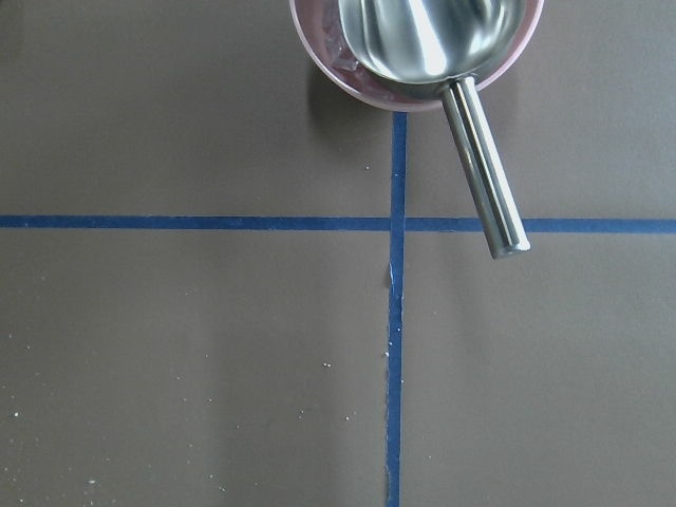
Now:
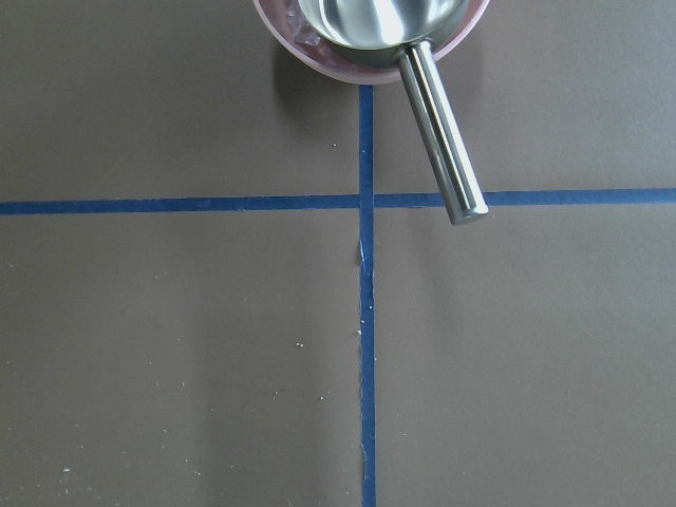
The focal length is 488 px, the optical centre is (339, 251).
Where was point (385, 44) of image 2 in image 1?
[428, 77]
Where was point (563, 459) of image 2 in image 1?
[588, 487]
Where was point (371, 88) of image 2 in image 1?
[405, 114]
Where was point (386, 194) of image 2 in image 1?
[417, 218]
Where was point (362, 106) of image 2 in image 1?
[396, 130]
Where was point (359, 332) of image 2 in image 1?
[387, 354]
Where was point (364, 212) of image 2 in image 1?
[395, 235]
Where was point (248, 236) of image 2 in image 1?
[279, 255]
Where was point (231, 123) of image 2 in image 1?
[265, 143]
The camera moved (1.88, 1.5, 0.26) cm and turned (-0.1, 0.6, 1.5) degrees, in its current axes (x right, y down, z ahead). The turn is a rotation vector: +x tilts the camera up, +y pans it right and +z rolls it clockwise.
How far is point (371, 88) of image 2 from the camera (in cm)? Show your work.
Same point in image 1: (405, 114)
Lens distortion: small
Without the rotation = (405, 114) rotated by (0.1, -0.6, -1.5) degrees = (396, 112)
Parallax in x = 396 - 371 = 25 px
Pixels from centre = 396 - 339 = 57 px
Depth = (focal length * move right - pixels from centre * move ahead) / parallax = (488 * 1.88 - 57 * 0.26) / 25 = (917.44 - 14.82) / 25 = 902.62 / 25 = 36.1 cm
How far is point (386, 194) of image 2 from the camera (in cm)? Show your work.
Same point in image 1: (417, 218)
Lens distortion: small
Without the rotation = (417, 218) rotated by (0.1, -0.6, -1.5) degrees = (411, 215)
Parallax in x = 411 - 386 = 25 px
Pixels from centre = 411 - 339 = 72 px
Depth = (focal length * move right - pixels from centre * move ahead) / parallax = (488 * 1.88 - 72 * 0.26) / 25 = (917.44 - 18.72) / 25 = 898.72 / 25 = 35.9 cm
